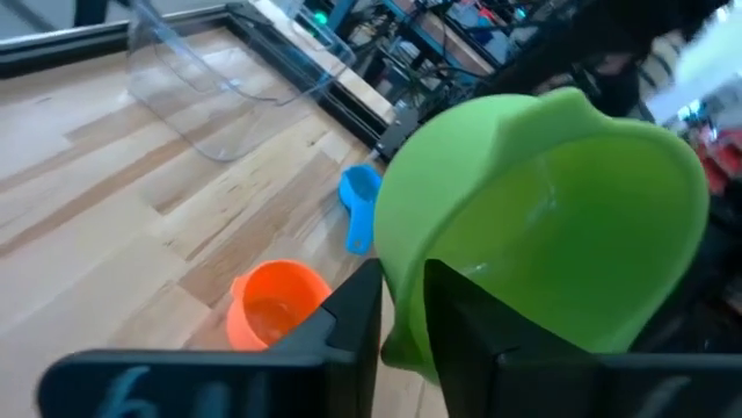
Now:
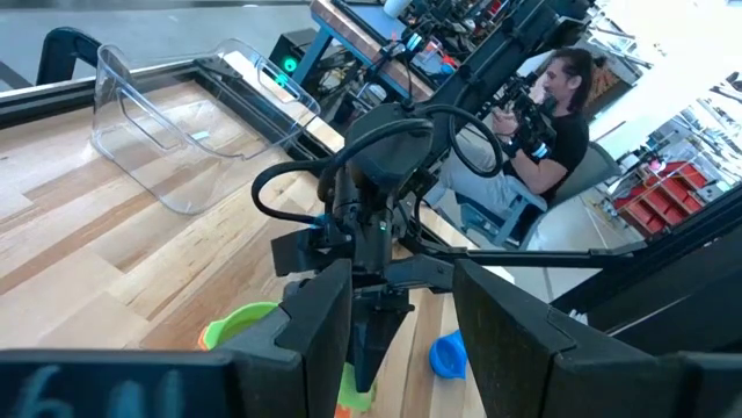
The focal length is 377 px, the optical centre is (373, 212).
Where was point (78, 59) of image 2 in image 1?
[110, 1]
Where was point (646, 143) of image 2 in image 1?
[698, 110]
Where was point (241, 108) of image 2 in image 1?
[272, 57]
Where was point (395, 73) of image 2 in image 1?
[430, 26]
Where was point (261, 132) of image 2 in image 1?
[292, 82]
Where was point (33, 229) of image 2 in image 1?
[75, 169]
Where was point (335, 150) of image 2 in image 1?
[368, 103]
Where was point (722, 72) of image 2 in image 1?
out of view
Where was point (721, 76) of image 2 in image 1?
out of view
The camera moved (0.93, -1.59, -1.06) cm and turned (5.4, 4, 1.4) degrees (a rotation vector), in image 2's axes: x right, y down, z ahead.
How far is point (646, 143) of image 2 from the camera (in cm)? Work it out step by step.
In image 1: (698, 110)
Lens distortion: small
Without the rotation = (698, 110) rotated by (-5.4, -4, -1.4) degrees = (647, 145)
Shift in y = 145 - 143 = 2 px, too small to triangulate
Estimated depth: about 494.6 cm
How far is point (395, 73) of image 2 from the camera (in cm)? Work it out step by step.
In image 1: (430, 26)
Lens distortion: small
Without the rotation = (430, 26) rotated by (-5.4, -4, -1.4) degrees = (398, 69)
Shift in y = 69 - 73 = -4 px, too small to triangulate
Estimated depth: about 157.2 cm
